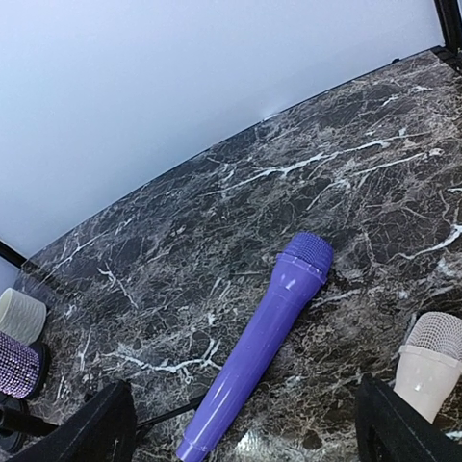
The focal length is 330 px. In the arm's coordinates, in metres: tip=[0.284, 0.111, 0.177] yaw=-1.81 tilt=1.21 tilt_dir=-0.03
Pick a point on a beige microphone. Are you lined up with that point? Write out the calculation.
Beige microphone: at (433, 353)
Spot straight below the gripper: (358, 430)
Gap right in the picture ≈ 0.064 m
Gap up in the picture ≈ 0.034 m
Picture right, in the arm's axes = (cos(yaw), sin(yaw)) = (cos(-1.81), sin(-1.81)) = (-0.237, -0.972)
Picture up, in the arm's axes = (-sin(yaw), cos(yaw)) = (0.972, -0.237)
Move = gap right × picture right + gap up × picture up = 0.064 × (-0.237, -0.972) + 0.034 × (0.972, -0.237) = (0.018, -0.070) m
New position = tip + move = (0.284, 0.111) + (0.018, -0.070) = (0.302, 0.041) m
Distance to move = √(0.018² + (-0.070)²) = 0.072 m
Lined up (within 0.02 m)? 0.072 ≥ 0.02, so no
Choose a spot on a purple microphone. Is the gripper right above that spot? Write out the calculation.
Purple microphone: at (303, 265)
Spot straight below the gripper: (358, 430)
Gap right in the picture ≈ -0.016 m
Gap up in the picture ≈ 0.133 m
Picture right, in the arm's axes = (cos(yaw), sin(yaw)) = (cos(-1.81), sin(-1.81)) = (-0.237, -0.972)
Picture up, in the arm's axes = (-sin(yaw), cos(yaw)) = (0.972, -0.237)
Move = gap right × picture right + gap up × picture up = -0.016 × (-0.237, -0.972) + 0.133 × (0.972, -0.237) = (0.133, -0.016) m
New position = tip + move = (0.284, 0.111) + (0.133, -0.016) = (0.417, 0.095) m
Distance to move = √(0.133² + (-0.016)²) = 0.134 m
Lined up (within 0.02 m)? 0.134 ≥ 0.02, so no
